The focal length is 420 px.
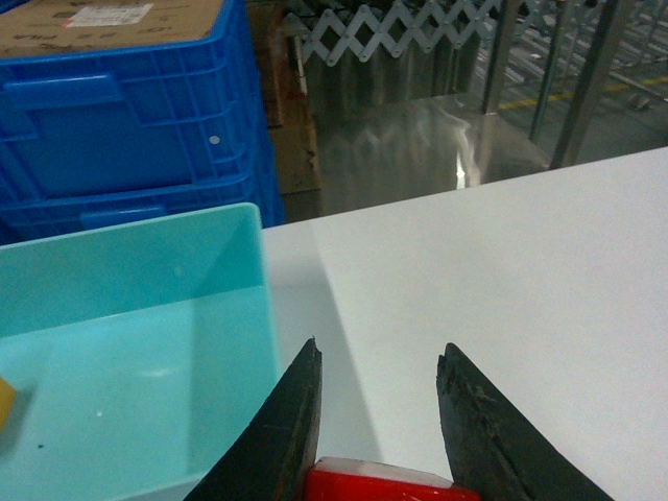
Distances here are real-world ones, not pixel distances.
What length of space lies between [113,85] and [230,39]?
15.0cm

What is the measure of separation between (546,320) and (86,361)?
430 mm

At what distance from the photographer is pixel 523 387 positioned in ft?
1.138

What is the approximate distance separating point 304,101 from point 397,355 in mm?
822

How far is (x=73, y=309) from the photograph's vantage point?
0.406 m

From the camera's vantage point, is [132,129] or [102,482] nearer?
[102,482]

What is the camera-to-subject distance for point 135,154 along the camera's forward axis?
0.484 metres

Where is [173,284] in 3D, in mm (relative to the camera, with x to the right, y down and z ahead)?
(-165, 23, 413)

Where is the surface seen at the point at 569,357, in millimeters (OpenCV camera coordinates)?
(200, 85, 365)

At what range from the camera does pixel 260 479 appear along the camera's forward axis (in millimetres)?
62

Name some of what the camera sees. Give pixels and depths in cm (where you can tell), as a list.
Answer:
- shiny steel shelf (418,137)
- white table (501,271): 44.7 cm
- blue box (137,262)
- red block (386,483): 7.2 cm

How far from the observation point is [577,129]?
3.227 feet

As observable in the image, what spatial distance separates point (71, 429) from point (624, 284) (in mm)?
525

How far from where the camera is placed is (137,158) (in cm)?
48.7

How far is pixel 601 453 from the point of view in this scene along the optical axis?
0.304 m

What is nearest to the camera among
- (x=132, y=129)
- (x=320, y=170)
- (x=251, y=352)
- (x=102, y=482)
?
(x=102, y=482)

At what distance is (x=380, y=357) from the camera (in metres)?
0.375

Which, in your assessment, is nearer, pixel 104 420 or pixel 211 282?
pixel 104 420
